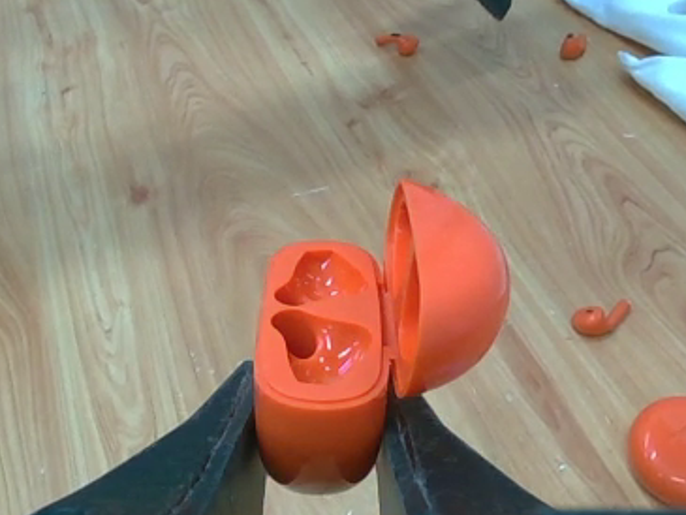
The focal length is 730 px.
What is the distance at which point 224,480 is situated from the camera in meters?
0.090

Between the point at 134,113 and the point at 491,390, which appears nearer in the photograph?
the point at 491,390

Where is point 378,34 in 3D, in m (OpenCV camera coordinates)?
(0.026, -0.163, 0.542)

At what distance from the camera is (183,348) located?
370mm

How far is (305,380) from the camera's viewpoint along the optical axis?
0.110 meters

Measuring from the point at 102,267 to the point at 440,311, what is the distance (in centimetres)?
34.2

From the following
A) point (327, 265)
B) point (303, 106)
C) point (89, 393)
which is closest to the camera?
point (327, 265)

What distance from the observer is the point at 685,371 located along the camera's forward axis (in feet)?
1.122

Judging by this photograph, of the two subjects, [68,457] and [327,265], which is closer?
[327,265]

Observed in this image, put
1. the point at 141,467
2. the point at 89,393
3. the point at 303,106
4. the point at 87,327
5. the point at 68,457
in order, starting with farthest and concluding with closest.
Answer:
the point at 303,106
the point at 87,327
the point at 89,393
the point at 68,457
the point at 141,467

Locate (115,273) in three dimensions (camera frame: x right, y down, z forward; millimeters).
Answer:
(-126, 9, 406)

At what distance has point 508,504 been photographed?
0.079 metres

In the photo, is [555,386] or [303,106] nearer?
[555,386]

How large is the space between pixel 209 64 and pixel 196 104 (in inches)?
1.77

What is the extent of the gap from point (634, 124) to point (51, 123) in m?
0.382

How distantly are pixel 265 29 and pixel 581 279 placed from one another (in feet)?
1.020

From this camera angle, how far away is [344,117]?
48.2 cm

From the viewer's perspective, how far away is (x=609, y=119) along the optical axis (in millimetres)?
463

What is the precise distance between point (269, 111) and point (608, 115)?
8.62 inches

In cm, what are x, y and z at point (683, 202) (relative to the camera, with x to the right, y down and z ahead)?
(19.4, -3.1, 41.3)

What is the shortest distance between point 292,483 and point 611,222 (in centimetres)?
33.8

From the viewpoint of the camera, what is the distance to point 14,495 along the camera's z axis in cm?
32.4

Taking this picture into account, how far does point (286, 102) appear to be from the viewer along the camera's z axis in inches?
19.56
